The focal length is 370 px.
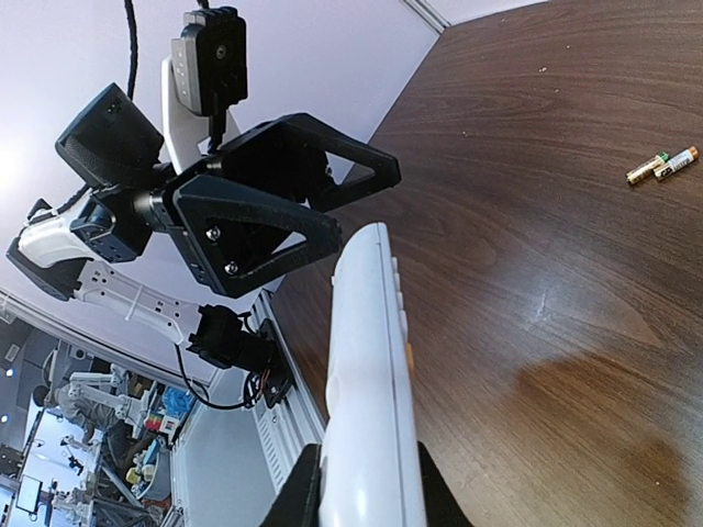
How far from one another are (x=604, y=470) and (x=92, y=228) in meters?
0.428

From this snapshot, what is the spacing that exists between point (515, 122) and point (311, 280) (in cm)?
40.8

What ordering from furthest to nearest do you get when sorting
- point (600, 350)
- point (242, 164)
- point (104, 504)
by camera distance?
point (104, 504) > point (600, 350) > point (242, 164)

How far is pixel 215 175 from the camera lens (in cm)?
18.5

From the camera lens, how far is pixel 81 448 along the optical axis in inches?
101.29

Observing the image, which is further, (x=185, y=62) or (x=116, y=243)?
(x=116, y=243)

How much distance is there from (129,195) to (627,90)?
0.465m

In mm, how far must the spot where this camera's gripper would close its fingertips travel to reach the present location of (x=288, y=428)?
444

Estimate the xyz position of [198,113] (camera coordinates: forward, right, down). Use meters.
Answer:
(0.167, -0.080, -0.075)

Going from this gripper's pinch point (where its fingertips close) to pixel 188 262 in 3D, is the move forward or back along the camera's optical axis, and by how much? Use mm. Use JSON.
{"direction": "forward", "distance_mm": 109}

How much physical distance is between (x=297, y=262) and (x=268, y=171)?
7.5 cm

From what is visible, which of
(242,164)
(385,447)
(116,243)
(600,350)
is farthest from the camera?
(116,243)

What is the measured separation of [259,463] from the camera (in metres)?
0.497

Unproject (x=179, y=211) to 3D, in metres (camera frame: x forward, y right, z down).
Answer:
(0.162, -0.084, -0.024)

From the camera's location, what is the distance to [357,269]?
121 mm

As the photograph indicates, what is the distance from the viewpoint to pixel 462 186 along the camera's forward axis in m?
0.429

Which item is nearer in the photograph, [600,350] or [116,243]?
[600,350]

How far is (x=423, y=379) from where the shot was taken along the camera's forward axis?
1.140ft

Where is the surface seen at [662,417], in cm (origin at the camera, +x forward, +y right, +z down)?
(16.5, 19.3, 9.8)

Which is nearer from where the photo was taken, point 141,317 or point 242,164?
point 242,164

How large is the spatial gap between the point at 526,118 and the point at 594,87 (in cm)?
9.3

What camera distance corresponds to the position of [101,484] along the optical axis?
2.505 meters

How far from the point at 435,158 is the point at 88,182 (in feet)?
1.394

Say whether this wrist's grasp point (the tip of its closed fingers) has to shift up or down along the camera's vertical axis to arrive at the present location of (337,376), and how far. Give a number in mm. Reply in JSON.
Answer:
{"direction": "up", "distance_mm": 27}

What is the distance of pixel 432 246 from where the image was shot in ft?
1.394

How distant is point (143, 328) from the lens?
719mm

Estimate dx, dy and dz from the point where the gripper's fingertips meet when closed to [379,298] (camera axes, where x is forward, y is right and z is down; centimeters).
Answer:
(1.3, 0.5, -4.4)
